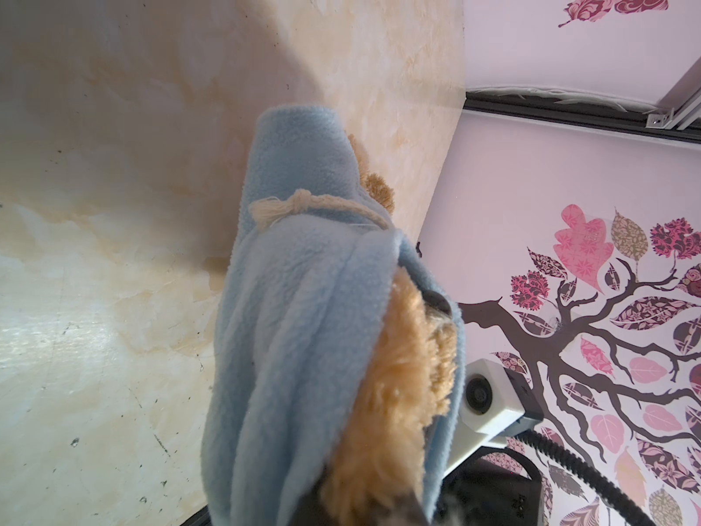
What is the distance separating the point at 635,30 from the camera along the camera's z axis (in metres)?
0.488

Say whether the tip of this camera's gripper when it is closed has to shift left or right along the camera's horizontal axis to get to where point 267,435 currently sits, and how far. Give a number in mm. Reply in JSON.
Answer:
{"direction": "left", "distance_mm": 19}

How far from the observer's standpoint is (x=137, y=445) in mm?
200

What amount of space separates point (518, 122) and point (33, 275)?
0.890 metres

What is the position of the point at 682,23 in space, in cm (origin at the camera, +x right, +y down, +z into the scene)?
(54.1, -36.5, 45.3)

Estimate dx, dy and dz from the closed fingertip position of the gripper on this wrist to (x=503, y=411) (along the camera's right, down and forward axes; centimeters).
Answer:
(8.5, 3.0, 7.0)

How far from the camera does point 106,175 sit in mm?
135

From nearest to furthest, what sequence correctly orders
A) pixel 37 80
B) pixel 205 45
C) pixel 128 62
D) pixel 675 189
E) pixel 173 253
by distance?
pixel 37 80
pixel 128 62
pixel 205 45
pixel 173 253
pixel 675 189

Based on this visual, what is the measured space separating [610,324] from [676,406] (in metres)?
0.168

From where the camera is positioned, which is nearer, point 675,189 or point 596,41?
point 596,41

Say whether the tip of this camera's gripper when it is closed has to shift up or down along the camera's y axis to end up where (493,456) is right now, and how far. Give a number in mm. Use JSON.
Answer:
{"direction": "down", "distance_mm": 170}

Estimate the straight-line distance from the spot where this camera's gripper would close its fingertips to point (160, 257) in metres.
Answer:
0.142

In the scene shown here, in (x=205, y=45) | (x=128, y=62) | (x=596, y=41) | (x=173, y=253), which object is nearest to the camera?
(x=128, y=62)

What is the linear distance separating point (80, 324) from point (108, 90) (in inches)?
4.09

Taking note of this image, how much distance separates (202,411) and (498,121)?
847 mm

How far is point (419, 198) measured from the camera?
2.059ft

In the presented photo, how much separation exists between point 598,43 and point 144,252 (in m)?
0.790

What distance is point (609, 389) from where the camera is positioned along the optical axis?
0.611 metres

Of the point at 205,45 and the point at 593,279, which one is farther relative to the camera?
the point at 593,279

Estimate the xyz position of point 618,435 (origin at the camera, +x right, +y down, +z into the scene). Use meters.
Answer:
(0.541, 0.325, 0.599)

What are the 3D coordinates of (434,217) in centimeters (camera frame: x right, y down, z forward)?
(22.7, -11.6, 78.1)

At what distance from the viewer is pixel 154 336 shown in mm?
184

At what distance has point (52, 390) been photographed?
0.146 metres

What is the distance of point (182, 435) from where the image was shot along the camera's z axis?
235 mm

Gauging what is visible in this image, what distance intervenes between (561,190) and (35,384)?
2.839ft

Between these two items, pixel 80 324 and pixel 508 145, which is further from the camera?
pixel 508 145

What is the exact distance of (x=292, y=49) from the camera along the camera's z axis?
7.98 inches
